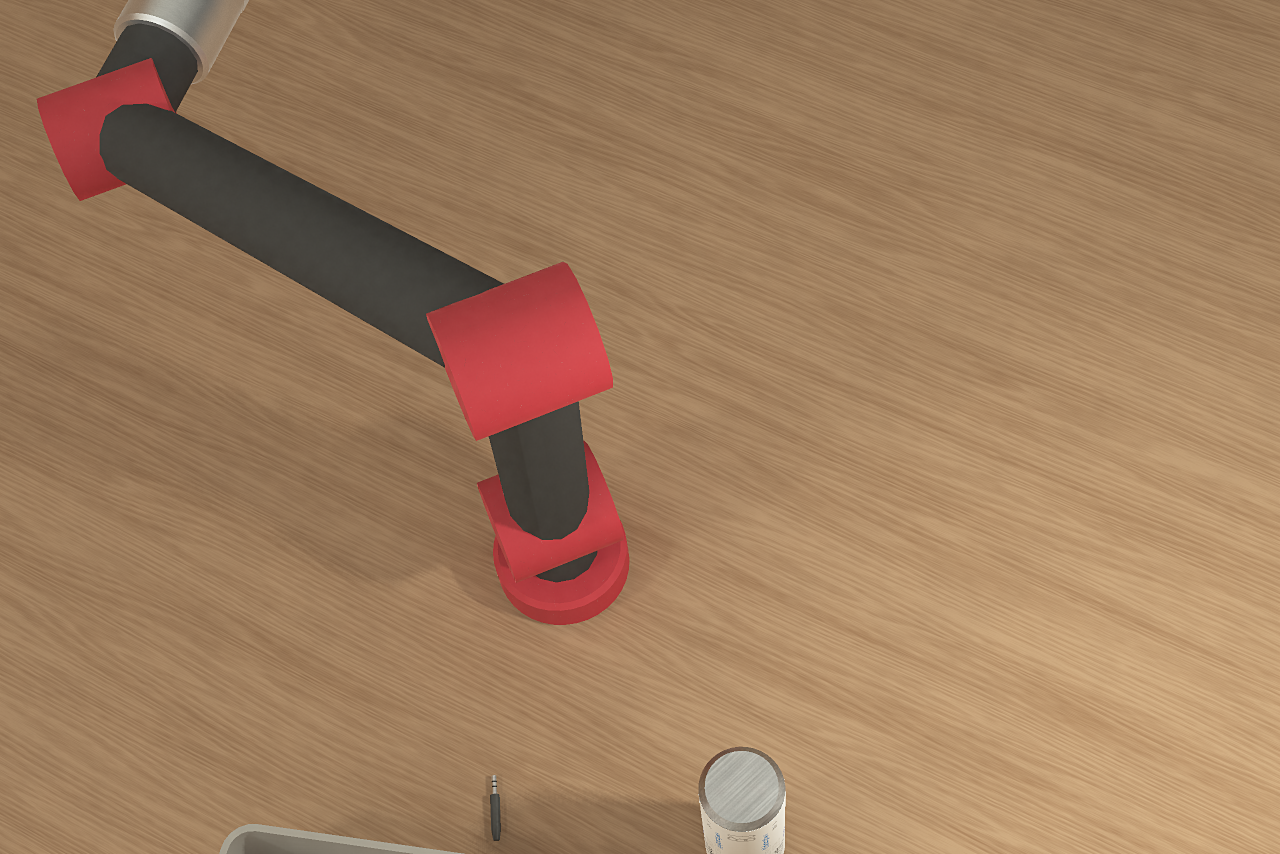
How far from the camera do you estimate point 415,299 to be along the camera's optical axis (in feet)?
3.314

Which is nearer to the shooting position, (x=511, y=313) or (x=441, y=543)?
(x=511, y=313)

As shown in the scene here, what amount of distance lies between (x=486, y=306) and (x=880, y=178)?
1.965 feet

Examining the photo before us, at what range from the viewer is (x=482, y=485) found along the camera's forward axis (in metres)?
1.247

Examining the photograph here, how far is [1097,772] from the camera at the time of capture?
1251 millimetres

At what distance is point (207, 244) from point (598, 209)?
0.318 m

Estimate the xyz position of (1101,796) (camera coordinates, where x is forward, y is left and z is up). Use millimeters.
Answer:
(1243, -309, -248)

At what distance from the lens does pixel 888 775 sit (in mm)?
1260

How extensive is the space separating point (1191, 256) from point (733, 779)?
0.591 m

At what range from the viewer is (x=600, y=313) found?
4.741ft

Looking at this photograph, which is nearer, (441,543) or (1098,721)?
(1098,721)

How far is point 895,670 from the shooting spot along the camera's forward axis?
1.294m

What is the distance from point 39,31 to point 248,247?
24.58 inches

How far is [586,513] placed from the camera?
1233 mm

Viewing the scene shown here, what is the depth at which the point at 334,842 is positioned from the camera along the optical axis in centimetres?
118.0

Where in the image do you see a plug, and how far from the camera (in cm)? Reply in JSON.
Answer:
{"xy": [495, 811], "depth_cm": 125.9}

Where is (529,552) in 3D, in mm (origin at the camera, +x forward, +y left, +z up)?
(1233, 73, -83)
